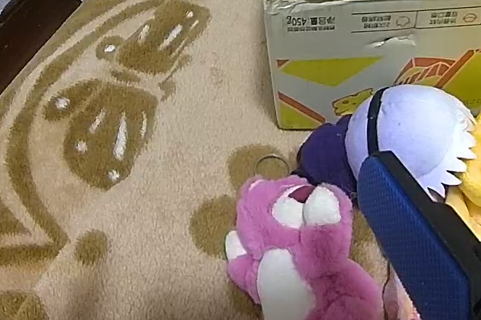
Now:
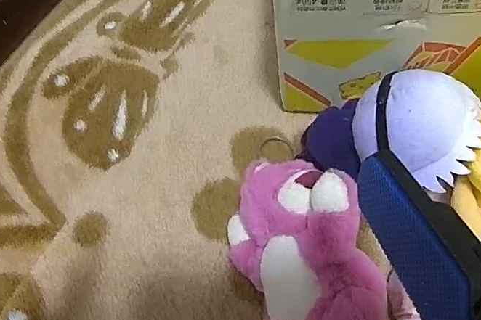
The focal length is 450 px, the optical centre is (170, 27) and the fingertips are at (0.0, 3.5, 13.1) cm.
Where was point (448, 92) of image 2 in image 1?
[438, 105]
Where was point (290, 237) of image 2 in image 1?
[284, 250]
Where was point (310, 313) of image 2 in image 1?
out of view
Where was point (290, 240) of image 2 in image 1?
[284, 253]
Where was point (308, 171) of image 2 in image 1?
[301, 186]
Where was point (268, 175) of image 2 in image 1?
[263, 191]
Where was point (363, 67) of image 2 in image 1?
[355, 84]
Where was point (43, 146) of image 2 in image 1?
[45, 168]
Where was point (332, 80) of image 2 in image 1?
[325, 97]
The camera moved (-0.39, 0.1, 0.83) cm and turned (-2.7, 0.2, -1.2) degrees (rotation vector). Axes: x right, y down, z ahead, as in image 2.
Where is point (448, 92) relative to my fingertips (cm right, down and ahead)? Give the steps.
Match in image 1: (438, 105)
Lens distortion: too large to triangulate
Depth ~ 19.1 cm
Right of the camera ~ 13.8 cm
Down from the camera ~ 3.3 cm
Offset = (right, down, depth) - fingertips = (13.8, 3.3, 19.1) - (0.0, 3.5, 13.1) = (13.8, -0.2, 6.0) cm
If I closed now, would that point be between the fingertips? no
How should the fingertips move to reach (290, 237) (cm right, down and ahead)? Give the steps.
Match in image 1: (284, 250)
Lens distortion: large, but it mostly cancels out here
Corrected for the turn = (284, 250) rotated by (2.7, -0.2, 1.2) degrees = (275, 226)
Parallax in x = 275 - 290 = -15 px
Pixels from centre = 275 - 170 = 105 px
Depth = (focal length * move right - pixels from centre * move ahead) / parallax = (450 * (-0.39) - 105 * 0.83) / (-15) = (-175.5 - 87.15) / (-15) = -262.65 / (-15) = 17.5 cm
Right of the camera ~ 5.2 cm
Down from the camera ~ 9.2 cm
Offset = (right, down, depth) - fingertips = (5.2, 9.2, 17.5) - (0.0, 3.5, 13.1) = (5.2, 5.7, 4.4) cm
If I closed now, would that point be between the fingertips? no
